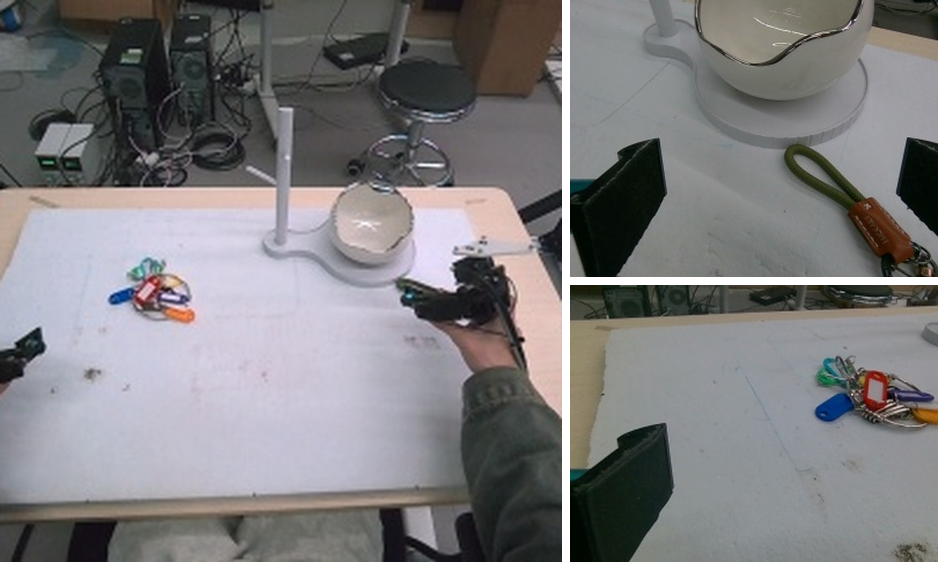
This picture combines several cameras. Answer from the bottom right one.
[request] The spot at (859, 342) — depth? In cm, please. Return JSON.
[reply] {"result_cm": 37.3}
[request] Which is the more distant of the spot at (681, 376) and the spot at (644, 552)? Return JSON.
[reply] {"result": "spot at (681, 376)"}
[request] distance camera the dark stain seen at (912, 556)
In cm, please. Return JSON.
[reply] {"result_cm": 16.3}
[request] At what distance from the camera does the spot at (729, 457) appear? In cm, please. Return JSON.
[reply] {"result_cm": 21.5}
[request] Where along the depth axis is the spot at (765, 486), counting from the camera? In cm, please. Return JSON.
[reply] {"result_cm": 19.7}
[request] Compute the depth of the spot at (911, 472) in camera coordinates. In cm, please. Return JSON.
[reply] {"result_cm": 21.0}
[request] Less than 80 centimetres from the camera: is that where the spot at (832, 359) is? Return JSON.
[reply] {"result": true}
[request] How far does the spot at (832, 359) sit from the dark stain seen at (912, 556)? In cm, please. Return JSON.
[reply] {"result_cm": 21.3}
